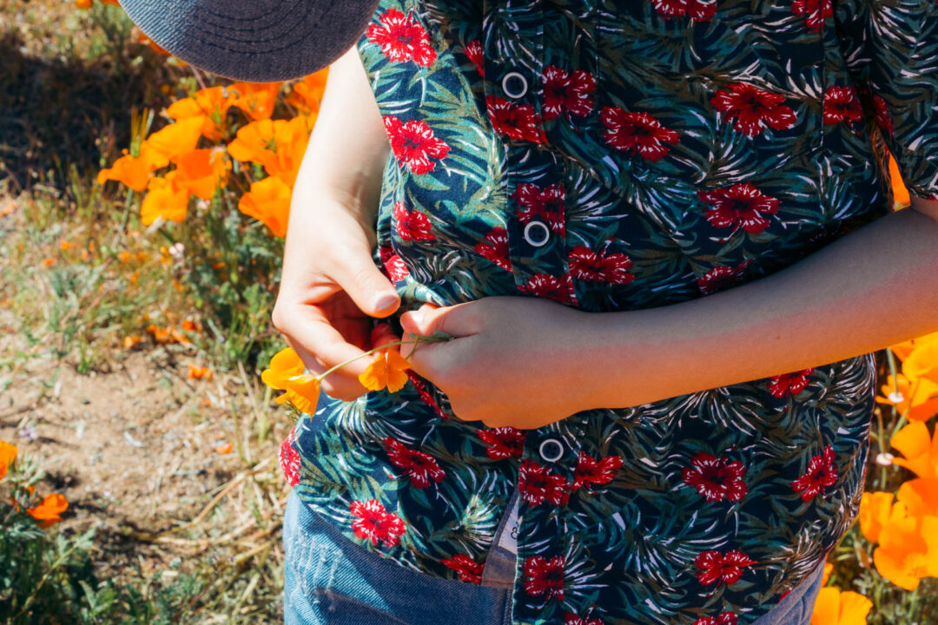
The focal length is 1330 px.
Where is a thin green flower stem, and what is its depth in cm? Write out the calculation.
Pixel: (383, 346)
Endpoints: (316, 376), (447, 338)
Apparent size = sqrt((447 - 316)^2 + (376 - 338)^2) = 136 px
Real size: about 9.5 cm
Depth = focal length * real size / apparent size = 1330 * 9.5 / 136 = 92.9 cm
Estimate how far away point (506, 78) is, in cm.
86.3
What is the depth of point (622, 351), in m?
0.872
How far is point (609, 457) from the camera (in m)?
0.940
